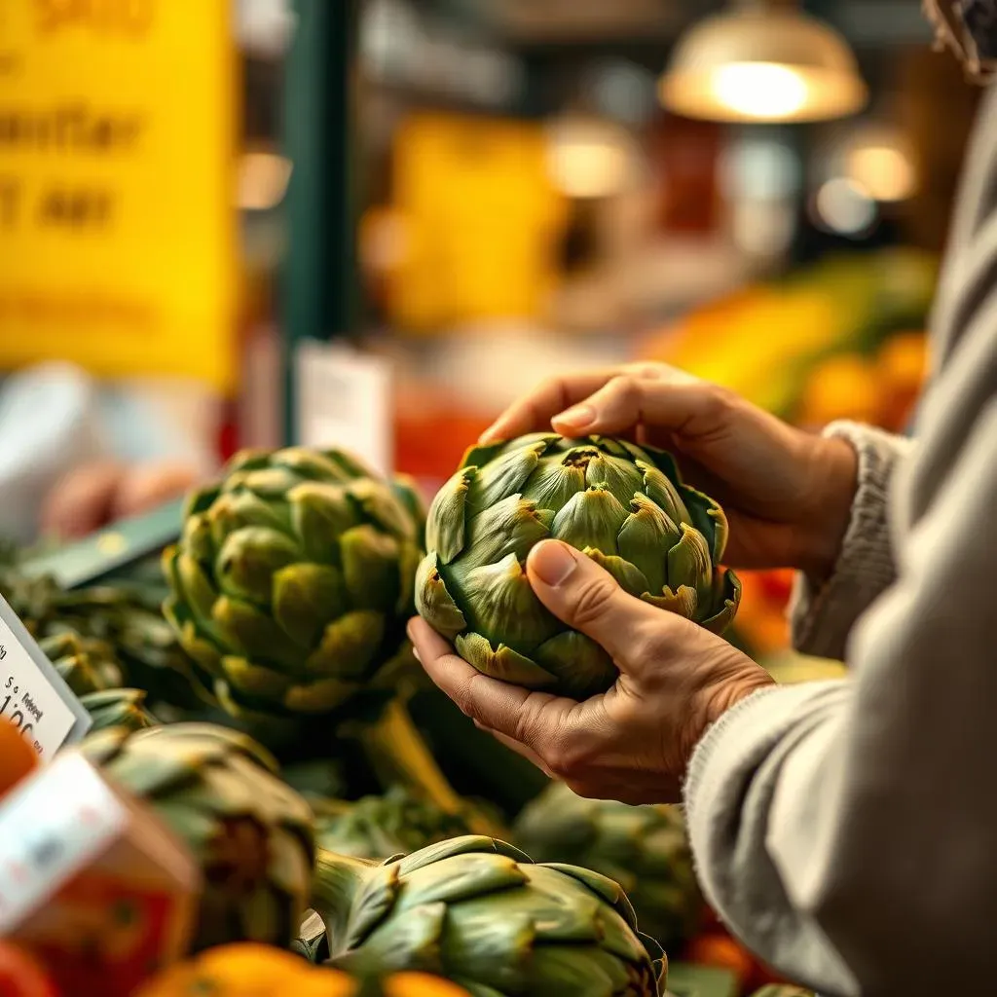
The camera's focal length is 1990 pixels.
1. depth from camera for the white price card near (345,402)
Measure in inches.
Relative to the camera, the white price card near (345,402) sits at a depth of 41.1 inches.
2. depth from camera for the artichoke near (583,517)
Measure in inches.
Relative to the camera, the artichoke near (583,517) sits at a depth of 25.8 inches.
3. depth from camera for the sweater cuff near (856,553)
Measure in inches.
Relative to the camera, the sweater cuff near (856,553) sits at a depth of 31.1 inches.
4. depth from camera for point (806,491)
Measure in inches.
Relative to the camera, point (806,491) sits at a depth of 30.9 inches.
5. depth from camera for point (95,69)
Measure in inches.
Relative to the camera, point (95,69) sits at a depth of 43.6 inches.
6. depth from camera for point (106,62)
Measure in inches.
Relative to the camera, point (106,62) sits at a depth of 43.5 inches.
